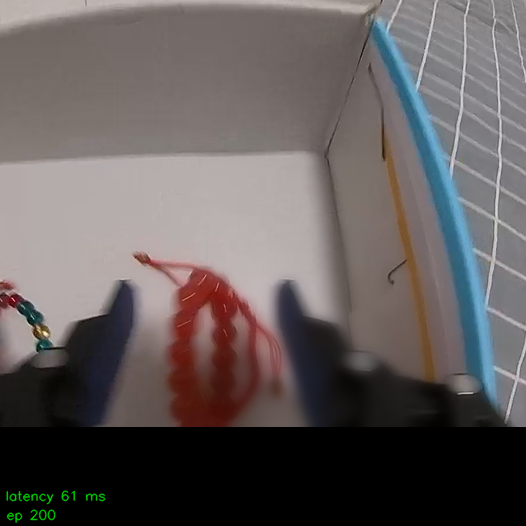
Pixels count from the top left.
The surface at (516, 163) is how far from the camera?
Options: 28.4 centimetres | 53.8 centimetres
28.4 centimetres

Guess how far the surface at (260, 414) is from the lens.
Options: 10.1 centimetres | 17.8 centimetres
17.8 centimetres

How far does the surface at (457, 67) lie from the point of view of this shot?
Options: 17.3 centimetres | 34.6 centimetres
34.6 centimetres

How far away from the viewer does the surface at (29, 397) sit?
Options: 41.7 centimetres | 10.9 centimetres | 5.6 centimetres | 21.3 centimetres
5.6 centimetres

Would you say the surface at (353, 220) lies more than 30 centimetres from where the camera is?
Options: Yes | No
No

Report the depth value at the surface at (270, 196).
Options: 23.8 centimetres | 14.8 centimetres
23.8 centimetres

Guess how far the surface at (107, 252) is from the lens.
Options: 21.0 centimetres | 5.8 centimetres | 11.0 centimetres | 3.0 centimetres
21.0 centimetres

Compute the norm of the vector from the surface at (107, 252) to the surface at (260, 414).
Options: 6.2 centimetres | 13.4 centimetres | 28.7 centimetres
13.4 centimetres

